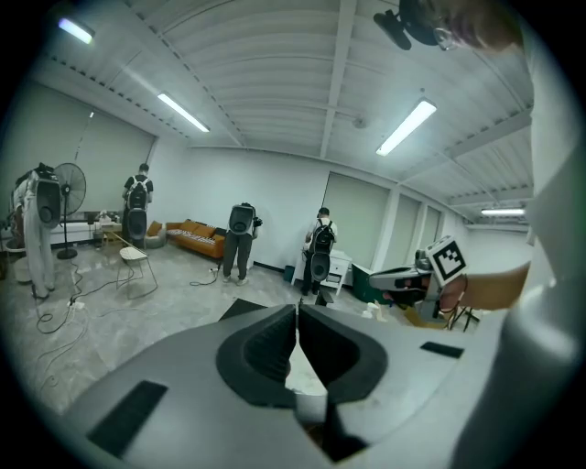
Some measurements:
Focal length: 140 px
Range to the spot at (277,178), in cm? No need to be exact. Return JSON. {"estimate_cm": 302}
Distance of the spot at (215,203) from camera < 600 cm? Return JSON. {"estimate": true}
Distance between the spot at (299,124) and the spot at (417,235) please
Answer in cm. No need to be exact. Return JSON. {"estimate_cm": 368}
